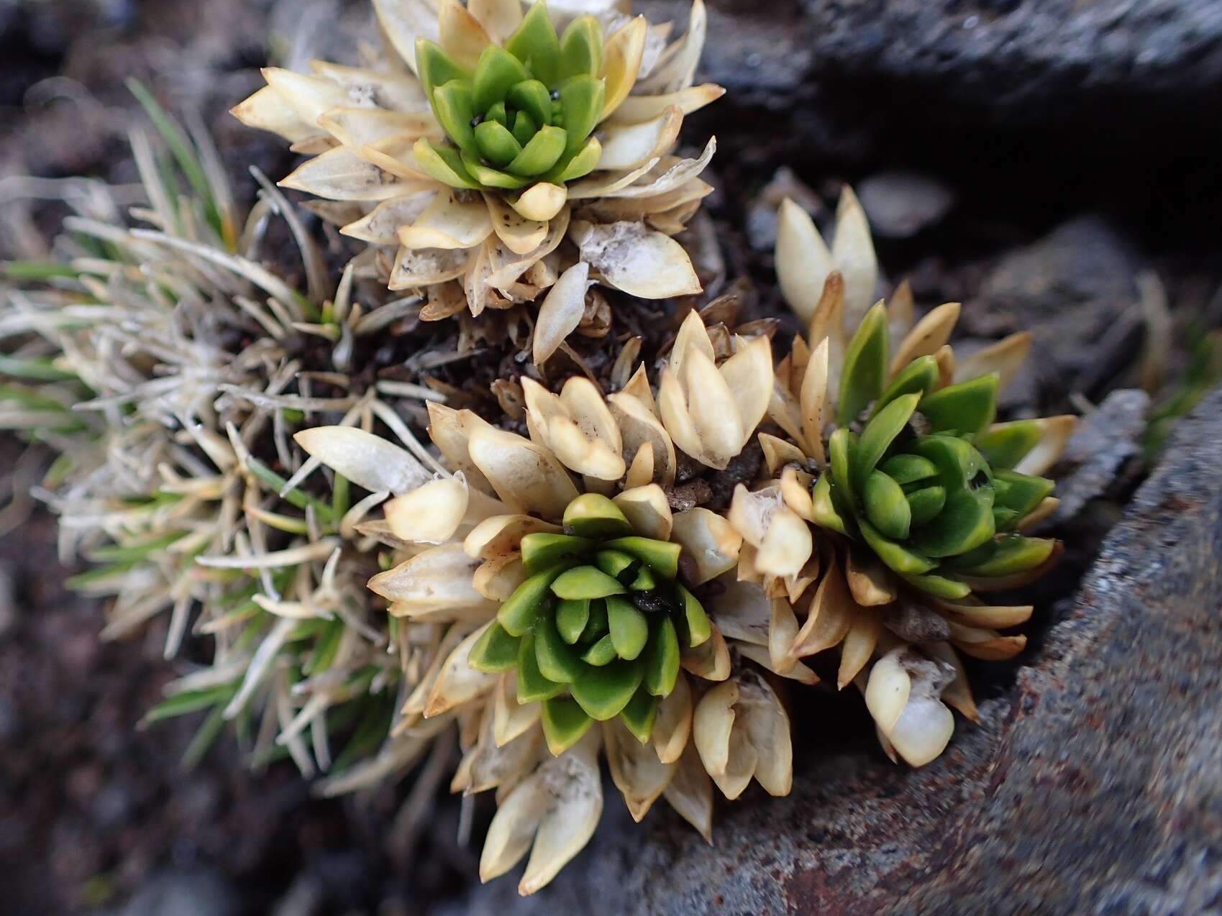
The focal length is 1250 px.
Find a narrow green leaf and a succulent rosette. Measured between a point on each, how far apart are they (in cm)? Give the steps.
Narrow green leaf: pixel (864, 365), depth ≈ 6.7 cm
Succulent rosette: pixel (903, 484), depth ≈ 6.3 cm
Difference in the image plane ≈ 0.6 cm
Depth difference = 6.7 − 6.3 = 0.4 cm
Distance = √(difference in the image plane² + depth difference²) = √(0.6² + 0.4²) = 0.7 cm
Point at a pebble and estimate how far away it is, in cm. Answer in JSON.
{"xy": [904, 202], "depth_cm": 8.4}
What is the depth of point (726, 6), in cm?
8.1
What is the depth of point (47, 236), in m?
0.105
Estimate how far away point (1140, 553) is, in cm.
6.4
